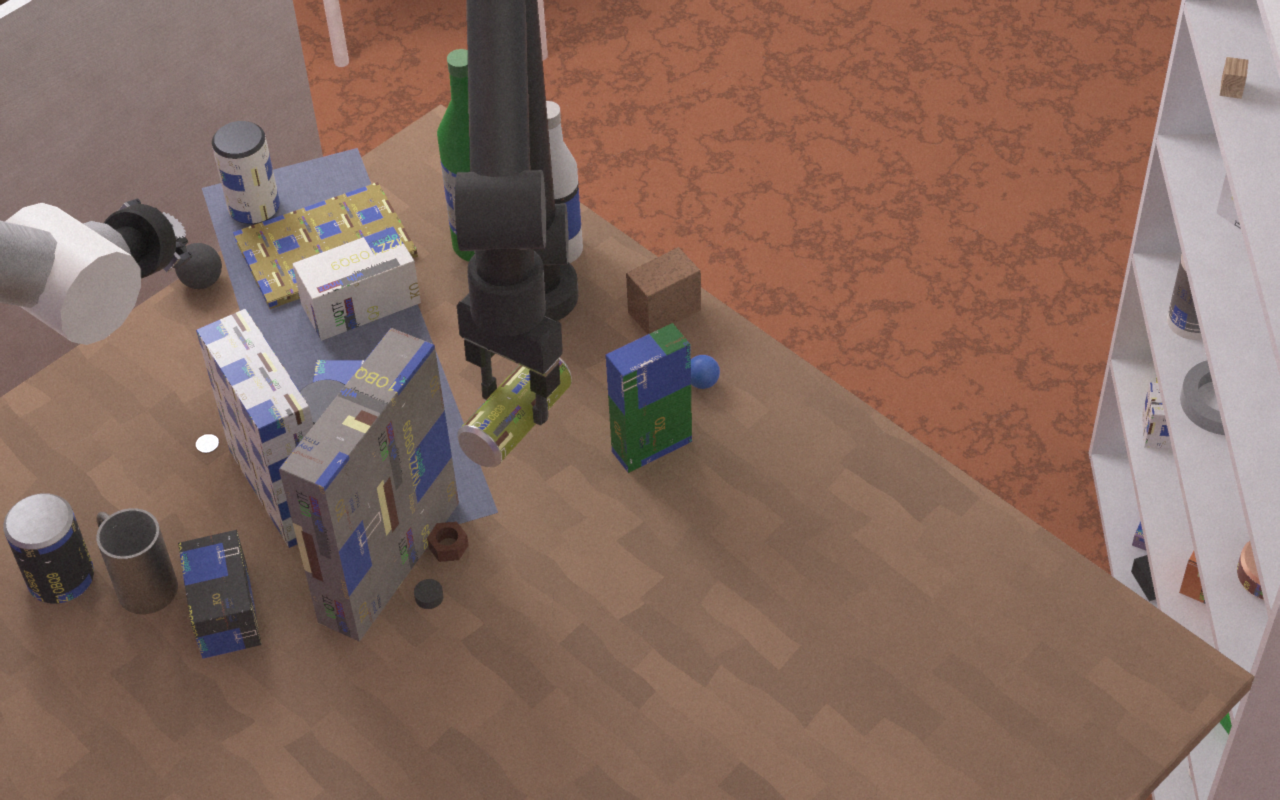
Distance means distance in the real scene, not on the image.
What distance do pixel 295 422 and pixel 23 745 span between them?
43.9 centimetres

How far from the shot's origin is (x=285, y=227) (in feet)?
8.963

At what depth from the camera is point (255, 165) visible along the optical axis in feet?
8.797

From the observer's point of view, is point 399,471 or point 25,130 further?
point 25,130

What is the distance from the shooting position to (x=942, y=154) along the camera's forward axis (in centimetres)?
396.6

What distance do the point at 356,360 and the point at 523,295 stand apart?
0.606m

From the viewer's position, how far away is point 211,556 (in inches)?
92.18

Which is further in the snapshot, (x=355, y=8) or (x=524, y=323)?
(x=355, y=8)

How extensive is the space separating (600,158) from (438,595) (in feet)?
5.749

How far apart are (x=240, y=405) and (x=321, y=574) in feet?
0.655

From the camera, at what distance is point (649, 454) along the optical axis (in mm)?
2479

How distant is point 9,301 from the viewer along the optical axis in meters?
2.247

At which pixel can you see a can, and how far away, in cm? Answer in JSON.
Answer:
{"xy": [49, 548], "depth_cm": 231.3}

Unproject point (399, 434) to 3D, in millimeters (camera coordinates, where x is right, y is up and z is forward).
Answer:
(-248, -36, 2252)

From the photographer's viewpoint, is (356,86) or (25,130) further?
(356,86)

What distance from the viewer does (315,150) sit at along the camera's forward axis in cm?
327.2

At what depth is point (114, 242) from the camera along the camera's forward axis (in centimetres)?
233.8

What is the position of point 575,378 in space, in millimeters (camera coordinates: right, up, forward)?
(-76, 25, 2576)
